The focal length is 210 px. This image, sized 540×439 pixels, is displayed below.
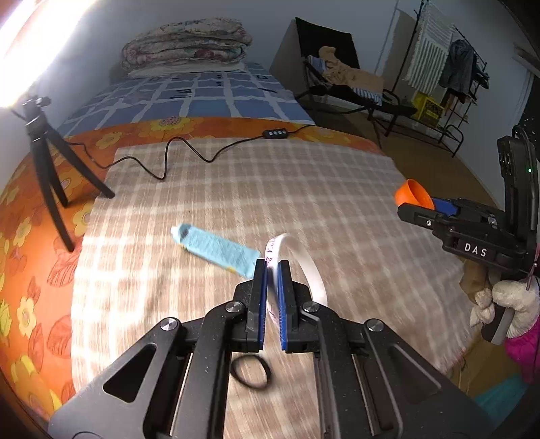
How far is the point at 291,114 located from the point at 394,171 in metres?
0.357

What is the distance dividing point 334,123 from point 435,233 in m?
1.513

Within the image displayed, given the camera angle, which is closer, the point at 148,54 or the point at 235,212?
the point at 235,212

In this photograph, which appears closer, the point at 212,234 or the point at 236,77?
the point at 212,234

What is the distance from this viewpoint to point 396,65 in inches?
54.65

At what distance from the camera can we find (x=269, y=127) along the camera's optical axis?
1.551ft

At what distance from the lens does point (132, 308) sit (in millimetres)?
166

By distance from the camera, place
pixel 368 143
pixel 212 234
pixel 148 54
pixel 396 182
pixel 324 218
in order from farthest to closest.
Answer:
pixel 148 54 → pixel 368 143 → pixel 396 182 → pixel 324 218 → pixel 212 234

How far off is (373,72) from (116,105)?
2.101 m

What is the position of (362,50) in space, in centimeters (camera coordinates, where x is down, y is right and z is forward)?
(-149.4, 84.4, 132.7)

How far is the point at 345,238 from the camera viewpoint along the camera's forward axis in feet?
0.931

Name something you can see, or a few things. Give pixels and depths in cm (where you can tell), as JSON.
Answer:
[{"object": "white loop band", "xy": [305, 260]}, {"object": "flattened light-blue tube", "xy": [216, 248], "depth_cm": 22.6}, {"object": "inline remote", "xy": [275, 133], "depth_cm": 42.5}, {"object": "checked blanket", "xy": [304, 189], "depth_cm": 33.4}, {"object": "small black tripod", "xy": [51, 162]}, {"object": "black hair tie", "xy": [251, 371]}]

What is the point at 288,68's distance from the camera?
55.76 inches

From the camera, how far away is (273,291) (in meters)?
0.115

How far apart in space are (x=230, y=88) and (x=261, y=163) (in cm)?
57.6

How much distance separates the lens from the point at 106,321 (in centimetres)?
14.7

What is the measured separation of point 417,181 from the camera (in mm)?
1152

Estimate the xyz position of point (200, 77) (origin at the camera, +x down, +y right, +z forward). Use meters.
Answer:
(-0.667, -0.345, 0.818)
